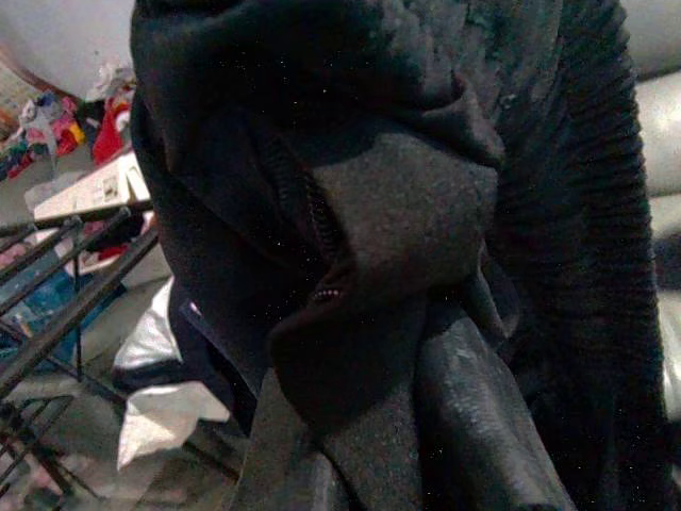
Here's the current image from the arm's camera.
Q1. How far from the camera would you say the spot at pixel (328, 144) is? No need to be exact. Tell me briefly.
A1. From the lens, the spot at pixel (328, 144) is about 61 millimeters away.

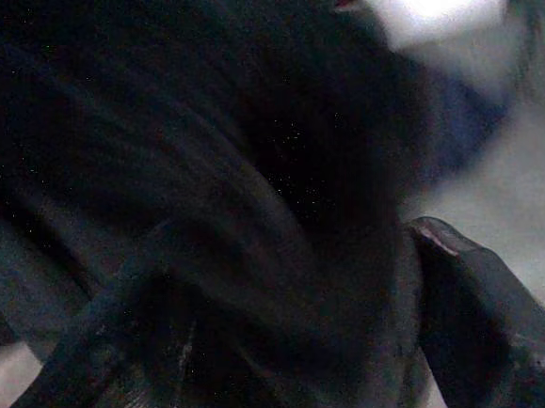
Q2. How far from the camera would you say the spot at pixel (124, 290) is? No need to be exact. Tell me briefly.
A2. From the lens, the spot at pixel (124, 290) is about 65 millimeters away.

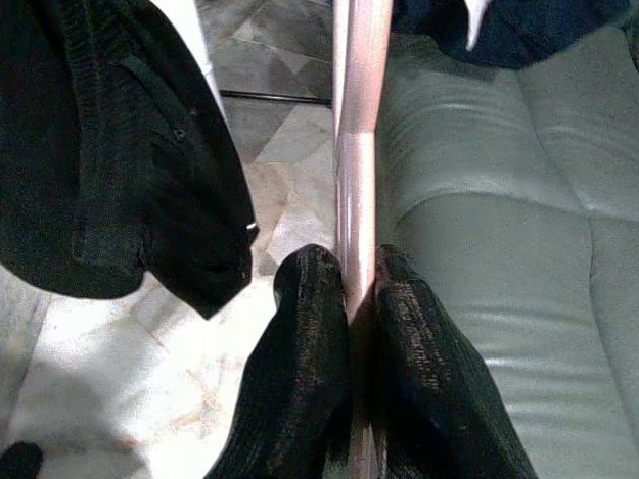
Q3. How far from the camera would you say the spot at pixel (82, 248) is? No need to be exact. Tell me briefly.
A3. From the lens, the spot at pixel (82, 248) is about 261 millimeters away.

